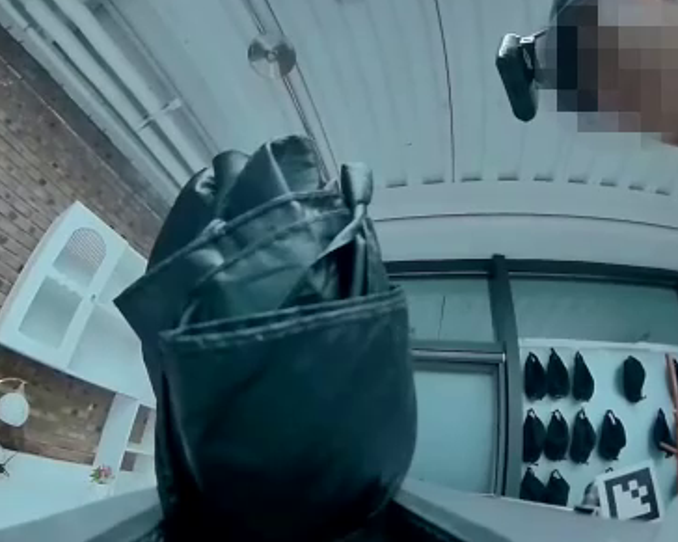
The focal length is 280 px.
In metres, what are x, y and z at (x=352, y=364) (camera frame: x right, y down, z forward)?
(0.004, 0.023, 0.068)

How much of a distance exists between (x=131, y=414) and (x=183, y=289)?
4.954 ft

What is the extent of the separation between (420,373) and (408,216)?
3.319ft

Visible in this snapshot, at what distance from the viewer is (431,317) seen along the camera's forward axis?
1966 mm

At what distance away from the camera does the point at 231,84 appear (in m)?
1.536

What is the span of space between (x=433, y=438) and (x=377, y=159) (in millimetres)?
1741

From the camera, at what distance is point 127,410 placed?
1.035 meters

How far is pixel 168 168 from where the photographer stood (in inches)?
59.94

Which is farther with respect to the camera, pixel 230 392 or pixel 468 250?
pixel 468 250

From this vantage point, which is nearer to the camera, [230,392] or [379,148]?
[230,392]

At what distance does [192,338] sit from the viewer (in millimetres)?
58

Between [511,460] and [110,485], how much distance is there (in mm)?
1977

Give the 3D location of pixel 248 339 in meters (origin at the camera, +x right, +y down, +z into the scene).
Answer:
(-0.020, 0.015, 0.059)

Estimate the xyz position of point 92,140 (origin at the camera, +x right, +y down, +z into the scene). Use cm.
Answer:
(-137.3, -85.4, 125.6)

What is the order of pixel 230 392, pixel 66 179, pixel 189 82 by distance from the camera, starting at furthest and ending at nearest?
pixel 189 82
pixel 66 179
pixel 230 392

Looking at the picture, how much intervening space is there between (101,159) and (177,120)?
581mm

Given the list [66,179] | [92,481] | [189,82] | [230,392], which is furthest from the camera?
[189,82]

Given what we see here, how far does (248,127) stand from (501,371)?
2147 millimetres

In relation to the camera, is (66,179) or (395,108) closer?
(66,179)

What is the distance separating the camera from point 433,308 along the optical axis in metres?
2.005

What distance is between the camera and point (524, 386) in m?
1.400

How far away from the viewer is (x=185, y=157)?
4.835 ft

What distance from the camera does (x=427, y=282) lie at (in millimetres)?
2149
